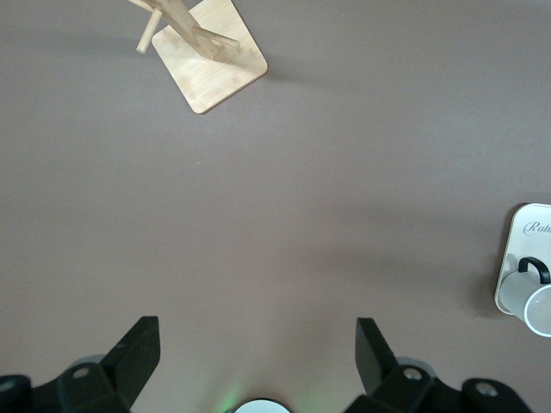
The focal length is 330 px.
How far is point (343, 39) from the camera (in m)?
0.590
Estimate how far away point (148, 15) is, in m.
0.604
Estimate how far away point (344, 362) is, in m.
0.693
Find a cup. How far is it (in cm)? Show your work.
Location: (525, 292)
Edges: (525, 257), (525, 323)
Span in the image = 323 - 257 = 66 px
Actual span: about 12.1 cm
Depth = focal length * actual span / span in the image = 330 * 12.1 / 66 = 60.5 cm
